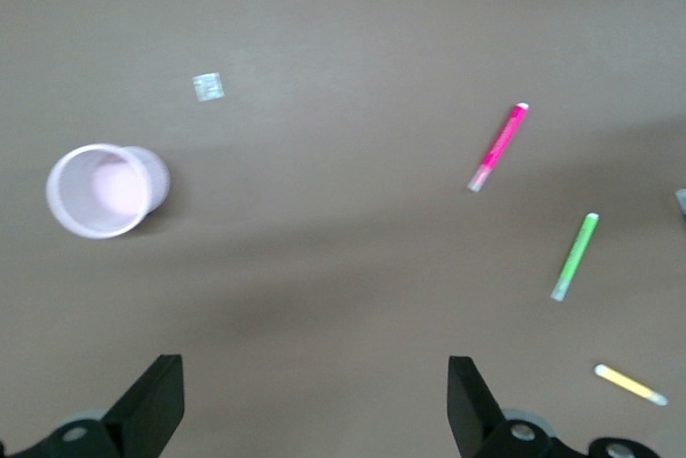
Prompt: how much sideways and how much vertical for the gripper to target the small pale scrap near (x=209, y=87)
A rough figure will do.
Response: left: 15 cm, up: 16 cm

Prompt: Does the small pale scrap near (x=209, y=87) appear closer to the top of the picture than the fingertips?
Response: yes

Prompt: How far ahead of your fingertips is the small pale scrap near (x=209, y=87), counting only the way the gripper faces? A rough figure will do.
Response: 36 cm

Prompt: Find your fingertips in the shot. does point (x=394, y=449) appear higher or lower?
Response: lower

